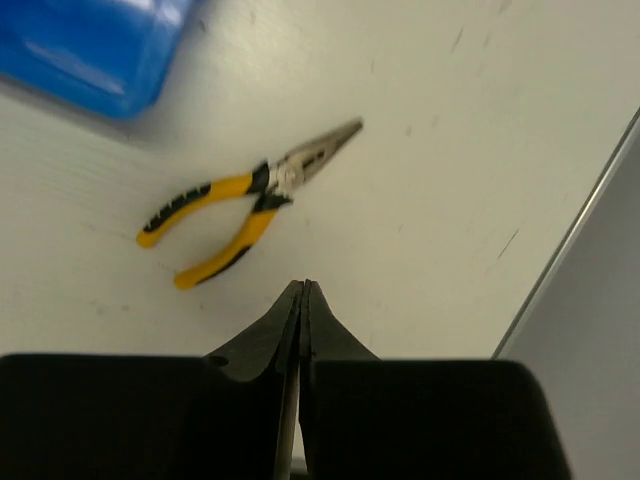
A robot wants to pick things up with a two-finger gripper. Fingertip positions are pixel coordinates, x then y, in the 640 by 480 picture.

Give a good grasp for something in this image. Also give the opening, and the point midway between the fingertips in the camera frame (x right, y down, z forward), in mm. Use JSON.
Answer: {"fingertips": [[180, 172], [250, 267]], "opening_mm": 80, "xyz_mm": [-68, -15, 260]}

